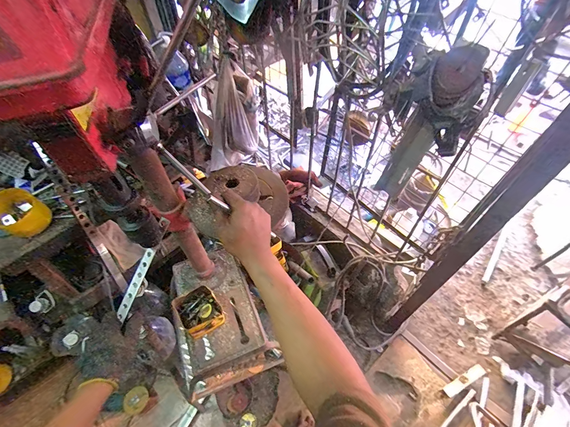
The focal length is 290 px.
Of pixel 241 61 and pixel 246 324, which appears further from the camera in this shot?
pixel 241 61

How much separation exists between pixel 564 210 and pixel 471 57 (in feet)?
5.741

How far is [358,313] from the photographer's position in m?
1.311

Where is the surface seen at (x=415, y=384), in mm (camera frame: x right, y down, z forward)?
(553, 727, 1229)

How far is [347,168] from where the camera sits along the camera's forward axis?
100.8 cm

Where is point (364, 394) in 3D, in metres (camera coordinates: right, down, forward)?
(0.086, 0.196, 0.314)

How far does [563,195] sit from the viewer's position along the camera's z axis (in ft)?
5.637

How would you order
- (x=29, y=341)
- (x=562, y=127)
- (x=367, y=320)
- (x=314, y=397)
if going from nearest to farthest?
(x=314, y=397) < (x=562, y=127) < (x=29, y=341) < (x=367, y=320)

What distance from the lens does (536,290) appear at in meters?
1.507

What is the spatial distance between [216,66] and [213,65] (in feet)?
0.037

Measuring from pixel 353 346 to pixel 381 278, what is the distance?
38.4 cm

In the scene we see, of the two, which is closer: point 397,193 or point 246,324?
point 397,193

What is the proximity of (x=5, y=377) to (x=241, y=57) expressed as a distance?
140.4 centimetres

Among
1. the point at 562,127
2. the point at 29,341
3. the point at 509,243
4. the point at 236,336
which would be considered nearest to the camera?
the point at 562,127

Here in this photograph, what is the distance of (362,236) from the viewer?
3.731 feet

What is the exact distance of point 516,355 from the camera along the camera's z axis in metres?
1.310

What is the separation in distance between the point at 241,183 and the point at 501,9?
59.7 centimetres

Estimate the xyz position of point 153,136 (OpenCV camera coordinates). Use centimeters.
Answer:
(-18.2, -10.7, 40.0)

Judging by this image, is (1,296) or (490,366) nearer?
(1,296)

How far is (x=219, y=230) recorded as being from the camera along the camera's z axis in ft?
1.419

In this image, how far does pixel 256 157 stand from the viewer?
54.06 inches

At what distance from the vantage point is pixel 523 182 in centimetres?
60.1

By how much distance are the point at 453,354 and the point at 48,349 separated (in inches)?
66.22
